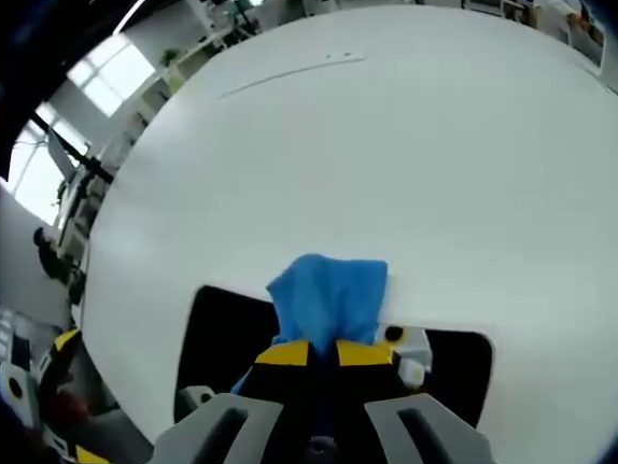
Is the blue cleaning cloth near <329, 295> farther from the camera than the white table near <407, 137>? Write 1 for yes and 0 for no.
0
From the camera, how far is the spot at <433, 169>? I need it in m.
0.158
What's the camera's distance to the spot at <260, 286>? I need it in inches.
6.6
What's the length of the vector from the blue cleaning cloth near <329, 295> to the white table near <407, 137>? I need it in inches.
6.2
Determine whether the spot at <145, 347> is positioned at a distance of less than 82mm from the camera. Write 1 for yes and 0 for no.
0
